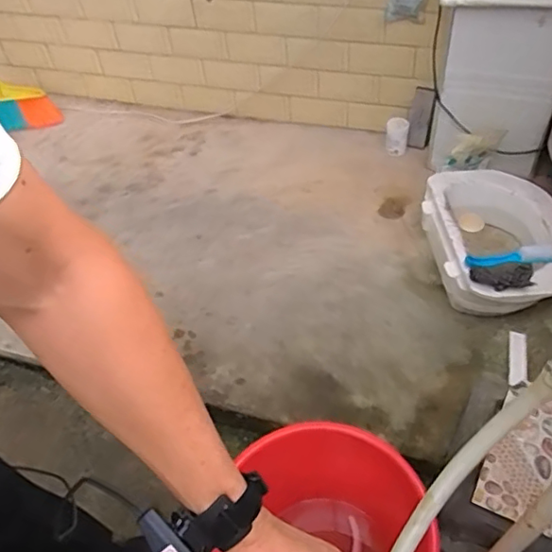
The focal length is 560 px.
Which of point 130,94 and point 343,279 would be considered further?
point 130,94

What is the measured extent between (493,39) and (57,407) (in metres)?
1.499

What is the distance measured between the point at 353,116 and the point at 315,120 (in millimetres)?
139

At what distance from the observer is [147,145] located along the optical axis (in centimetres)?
205.8

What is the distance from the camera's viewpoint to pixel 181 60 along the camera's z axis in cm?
198.3

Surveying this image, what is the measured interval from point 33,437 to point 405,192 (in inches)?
49.09

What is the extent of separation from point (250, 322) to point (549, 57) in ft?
3.446

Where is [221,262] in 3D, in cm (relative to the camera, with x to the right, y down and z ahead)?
(-15.8, -4.0, 165.1)

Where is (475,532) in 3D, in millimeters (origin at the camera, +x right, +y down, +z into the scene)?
(412, 528, 1121)

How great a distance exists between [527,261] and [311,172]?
2.469 ft

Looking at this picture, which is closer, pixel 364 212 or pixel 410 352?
pixel 410 352

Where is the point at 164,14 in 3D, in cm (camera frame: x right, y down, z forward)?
(-36.6, -86.6, 188.6)

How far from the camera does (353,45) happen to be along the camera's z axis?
1.746m

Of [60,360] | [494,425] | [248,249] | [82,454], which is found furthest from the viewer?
[248,249]

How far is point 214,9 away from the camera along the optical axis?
1.802 metres

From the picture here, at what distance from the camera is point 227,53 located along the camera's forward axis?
1.905 meters

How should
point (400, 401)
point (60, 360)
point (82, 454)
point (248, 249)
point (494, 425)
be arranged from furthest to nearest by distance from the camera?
point (248, 249)
point (82, 454)
point (400, 401)
point (494, 425)
point (60, 360)

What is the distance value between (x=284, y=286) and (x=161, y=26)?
1.021 meters

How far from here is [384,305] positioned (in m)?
1.486

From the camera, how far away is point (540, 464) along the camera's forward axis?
1.142 m

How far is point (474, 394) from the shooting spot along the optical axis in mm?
1277

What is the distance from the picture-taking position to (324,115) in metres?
1.940
